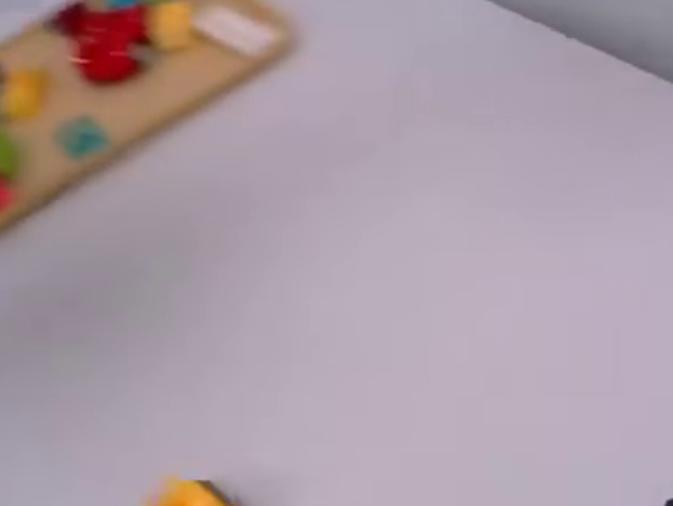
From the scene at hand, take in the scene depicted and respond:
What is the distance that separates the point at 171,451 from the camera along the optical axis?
14.10 inches

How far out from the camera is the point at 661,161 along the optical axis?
0.415 meters

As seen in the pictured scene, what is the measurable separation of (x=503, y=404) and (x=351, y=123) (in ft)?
0.815

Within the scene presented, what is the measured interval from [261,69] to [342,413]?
0.330 m

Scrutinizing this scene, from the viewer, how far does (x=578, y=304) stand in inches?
14.28

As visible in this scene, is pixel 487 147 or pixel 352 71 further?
pixel 352 71

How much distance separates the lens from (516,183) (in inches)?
16.87

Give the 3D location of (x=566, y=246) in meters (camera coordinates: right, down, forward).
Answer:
(0.131, -0.004, 0.390)

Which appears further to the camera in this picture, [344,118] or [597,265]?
[344,118]

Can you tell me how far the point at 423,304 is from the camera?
0.385m

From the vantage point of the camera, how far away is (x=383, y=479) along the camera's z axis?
323mm

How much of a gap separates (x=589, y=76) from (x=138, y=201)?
0.331 metres

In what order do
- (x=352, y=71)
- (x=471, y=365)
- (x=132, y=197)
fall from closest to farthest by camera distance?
1. (x=471, y=365)
2. (x=132, y=197)
3. (x=352, y=71)

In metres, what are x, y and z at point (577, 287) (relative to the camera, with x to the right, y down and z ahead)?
(0.131, 0.019, 0.370)

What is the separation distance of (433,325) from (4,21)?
24.66 inches

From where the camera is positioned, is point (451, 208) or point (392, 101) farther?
point (392, 101)

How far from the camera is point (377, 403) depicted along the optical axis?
350mm

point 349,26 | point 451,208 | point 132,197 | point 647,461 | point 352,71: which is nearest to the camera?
point 647,461

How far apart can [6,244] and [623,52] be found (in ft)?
1.574

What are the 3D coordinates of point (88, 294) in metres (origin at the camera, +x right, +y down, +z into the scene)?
(-0.166, 0.028, 0.448)

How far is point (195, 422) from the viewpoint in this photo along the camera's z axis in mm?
367

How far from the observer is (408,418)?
1.120ft

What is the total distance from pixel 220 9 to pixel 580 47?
31.8cm
